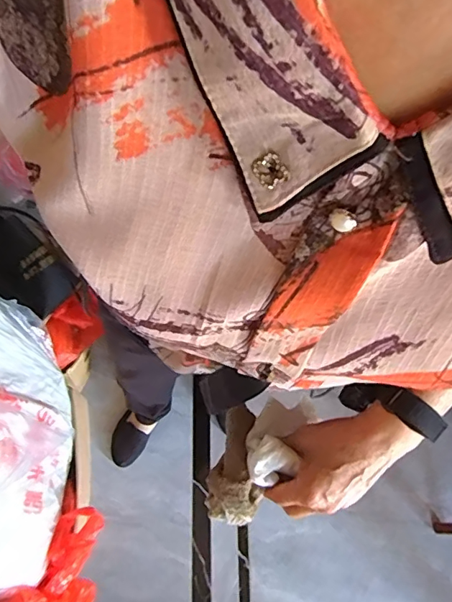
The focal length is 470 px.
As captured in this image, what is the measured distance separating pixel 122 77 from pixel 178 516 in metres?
1.258

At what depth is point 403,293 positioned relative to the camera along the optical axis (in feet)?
0.700

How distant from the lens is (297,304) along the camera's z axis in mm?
209

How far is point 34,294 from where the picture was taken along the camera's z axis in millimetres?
993

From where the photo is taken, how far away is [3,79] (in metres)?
0.193

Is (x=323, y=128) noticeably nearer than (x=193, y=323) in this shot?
Yes

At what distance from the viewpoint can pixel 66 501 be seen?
35.97 inches

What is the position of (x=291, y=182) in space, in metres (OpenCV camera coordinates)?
(0.023, -0.042, 0.168)

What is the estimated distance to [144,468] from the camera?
1.290 metres

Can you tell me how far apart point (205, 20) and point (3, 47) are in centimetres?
9.6

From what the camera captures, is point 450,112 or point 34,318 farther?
point 34,318

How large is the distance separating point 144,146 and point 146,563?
4.092 feet

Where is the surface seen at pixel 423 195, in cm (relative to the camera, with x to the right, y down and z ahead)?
(6.4, -3.4, 15.6)

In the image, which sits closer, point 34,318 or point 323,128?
point 323,128

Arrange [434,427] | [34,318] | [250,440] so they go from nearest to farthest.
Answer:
[434,427]
[250,440]
[34,318]

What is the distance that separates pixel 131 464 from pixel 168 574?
28.4 centimetres

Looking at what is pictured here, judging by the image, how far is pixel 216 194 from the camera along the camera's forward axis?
0.193 meters

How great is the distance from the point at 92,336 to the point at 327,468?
756 millimetres

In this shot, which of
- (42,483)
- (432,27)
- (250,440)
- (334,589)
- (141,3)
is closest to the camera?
(432,27)

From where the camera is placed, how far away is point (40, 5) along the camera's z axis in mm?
172

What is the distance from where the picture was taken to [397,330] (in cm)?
22.6

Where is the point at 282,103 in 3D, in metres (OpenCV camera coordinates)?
(0.017, -0.062, 0.149)

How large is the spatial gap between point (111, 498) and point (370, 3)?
1309mm
